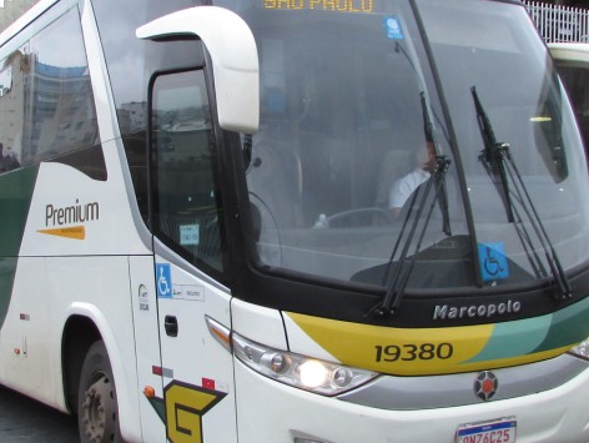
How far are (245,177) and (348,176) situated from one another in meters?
0.57

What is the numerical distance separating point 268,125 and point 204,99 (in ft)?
1.35

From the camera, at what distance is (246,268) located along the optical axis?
4338 millimetres

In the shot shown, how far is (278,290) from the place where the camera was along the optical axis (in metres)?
4.27

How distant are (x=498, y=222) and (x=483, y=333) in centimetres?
64

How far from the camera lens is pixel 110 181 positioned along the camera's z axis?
18.6 ft

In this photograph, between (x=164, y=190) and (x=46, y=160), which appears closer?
(x=164, y=190)

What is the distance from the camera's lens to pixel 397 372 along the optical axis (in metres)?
4.27

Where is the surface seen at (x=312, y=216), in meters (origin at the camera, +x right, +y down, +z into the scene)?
(0.09, -0.03, 4.46)

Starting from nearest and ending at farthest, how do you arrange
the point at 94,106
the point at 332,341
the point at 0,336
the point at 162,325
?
the point at 332,341 → the point at 162,325 → the point at 94,106 → the point at 0,336

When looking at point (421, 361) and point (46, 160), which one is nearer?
point (421, 361)

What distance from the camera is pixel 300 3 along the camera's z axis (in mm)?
4836

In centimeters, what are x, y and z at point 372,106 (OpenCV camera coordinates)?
(43, -64, 477)

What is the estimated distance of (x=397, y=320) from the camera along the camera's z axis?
4304 mm

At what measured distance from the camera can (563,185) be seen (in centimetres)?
516

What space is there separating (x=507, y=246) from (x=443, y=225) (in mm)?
406

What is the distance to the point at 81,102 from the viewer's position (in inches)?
245

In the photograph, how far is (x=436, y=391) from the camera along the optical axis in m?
4.36

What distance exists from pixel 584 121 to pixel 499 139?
977cm

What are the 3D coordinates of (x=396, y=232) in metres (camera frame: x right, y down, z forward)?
(0.53, 0.06, 4.47)

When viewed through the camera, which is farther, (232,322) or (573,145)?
(573,145)

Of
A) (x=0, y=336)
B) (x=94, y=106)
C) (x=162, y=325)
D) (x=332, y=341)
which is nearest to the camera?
(x=332, y=341)

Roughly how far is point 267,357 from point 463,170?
1521 millimetres
